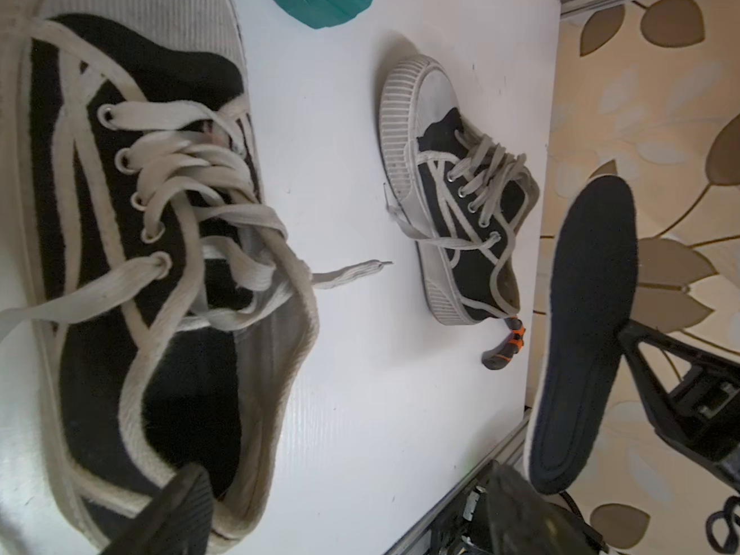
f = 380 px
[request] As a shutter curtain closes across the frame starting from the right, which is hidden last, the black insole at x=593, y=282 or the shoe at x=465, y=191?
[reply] the shoe
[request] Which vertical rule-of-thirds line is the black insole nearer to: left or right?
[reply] right
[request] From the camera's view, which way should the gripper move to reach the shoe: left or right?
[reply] right
